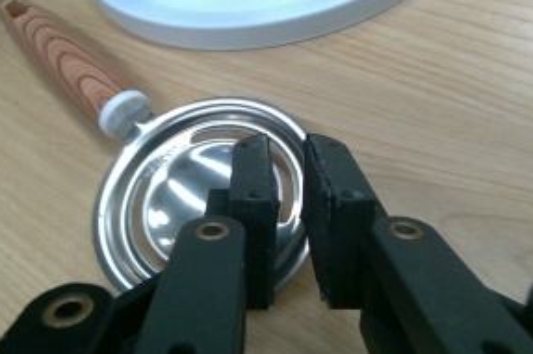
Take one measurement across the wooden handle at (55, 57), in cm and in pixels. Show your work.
Actual size ~ 1.9 cm
Endpoints: (44, 69), (75, 37)
Size in the image = sqrt((75 - 44)**2 + (69 - 37)**2) = 45 px
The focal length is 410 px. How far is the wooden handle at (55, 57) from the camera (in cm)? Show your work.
Distance = focal length * actual size / size in the image = 410 * 1.9 / 45 = 17.3 cm
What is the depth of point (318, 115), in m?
0.15
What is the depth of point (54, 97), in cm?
17.7
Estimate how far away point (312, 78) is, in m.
0.16
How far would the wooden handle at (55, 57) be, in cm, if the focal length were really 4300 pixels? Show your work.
Distance = focal length * actual size / size in the image = 4300 * 1.9 / 45 = 181.6 cm
